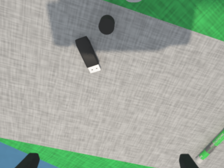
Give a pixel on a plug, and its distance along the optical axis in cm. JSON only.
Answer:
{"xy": [87, 53], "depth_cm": 24.1}

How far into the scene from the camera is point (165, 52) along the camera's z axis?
244 millimetres

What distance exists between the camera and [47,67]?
0.261 metres

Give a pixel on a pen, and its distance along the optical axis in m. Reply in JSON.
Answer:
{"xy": [219, 139], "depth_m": 0.307}

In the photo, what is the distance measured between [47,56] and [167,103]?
0.583ft

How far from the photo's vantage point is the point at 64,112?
299 mm

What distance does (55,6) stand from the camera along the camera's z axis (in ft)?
0.728

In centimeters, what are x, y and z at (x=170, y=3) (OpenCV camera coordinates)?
(6.4, -8.9, 21.6)

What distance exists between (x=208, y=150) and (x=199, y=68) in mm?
157

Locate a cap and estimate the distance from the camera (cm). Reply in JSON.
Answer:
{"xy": [106, 24], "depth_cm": 21.1}

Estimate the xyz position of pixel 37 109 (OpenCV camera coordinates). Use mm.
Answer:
(-111, 39, 298)

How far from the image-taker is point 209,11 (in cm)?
21.8

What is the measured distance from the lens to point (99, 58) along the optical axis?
252 millimetres

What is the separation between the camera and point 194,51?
0.794 feet

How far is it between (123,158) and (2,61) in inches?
9.72

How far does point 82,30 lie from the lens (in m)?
0.234
